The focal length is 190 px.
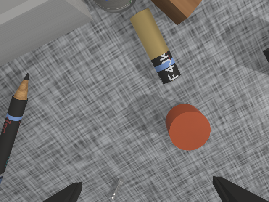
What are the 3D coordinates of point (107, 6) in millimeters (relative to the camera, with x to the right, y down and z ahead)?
(-23, -80, 166)

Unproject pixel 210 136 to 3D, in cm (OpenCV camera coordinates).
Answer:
(9.1, 4.3, 22.2)

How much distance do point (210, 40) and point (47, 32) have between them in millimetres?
155

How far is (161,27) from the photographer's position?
0.634 ft

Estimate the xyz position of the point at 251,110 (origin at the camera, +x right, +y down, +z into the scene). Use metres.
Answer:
(0.137, 0.012, 0.213)

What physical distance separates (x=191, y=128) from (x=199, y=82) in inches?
2.11

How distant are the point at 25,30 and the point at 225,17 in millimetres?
180

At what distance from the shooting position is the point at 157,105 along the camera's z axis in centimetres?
21.4

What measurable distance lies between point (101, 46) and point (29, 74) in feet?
0.261

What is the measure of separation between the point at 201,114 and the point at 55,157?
6.81 inches

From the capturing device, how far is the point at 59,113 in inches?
8.59

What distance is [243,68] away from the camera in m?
0.201

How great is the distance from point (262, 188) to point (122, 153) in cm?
19.0

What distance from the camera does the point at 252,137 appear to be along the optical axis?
221mm

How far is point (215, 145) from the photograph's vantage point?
0.225 m

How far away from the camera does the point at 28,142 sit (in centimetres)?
22.8

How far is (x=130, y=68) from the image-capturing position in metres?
0.204

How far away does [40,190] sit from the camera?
243mm
